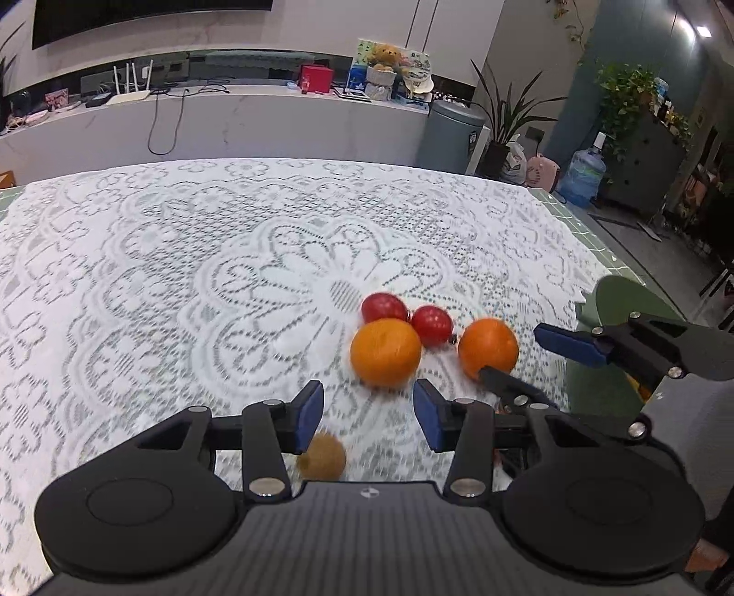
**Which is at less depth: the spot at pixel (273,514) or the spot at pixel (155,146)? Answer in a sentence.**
That would be the spot at pixel (273,514).

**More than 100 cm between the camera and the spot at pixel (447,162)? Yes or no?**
Yes.

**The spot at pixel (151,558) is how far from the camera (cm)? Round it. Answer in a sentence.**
The depth is 3 cm.

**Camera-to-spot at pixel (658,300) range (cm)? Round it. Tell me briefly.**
26 cm, roughly.

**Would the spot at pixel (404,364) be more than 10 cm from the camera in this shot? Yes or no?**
Yes.

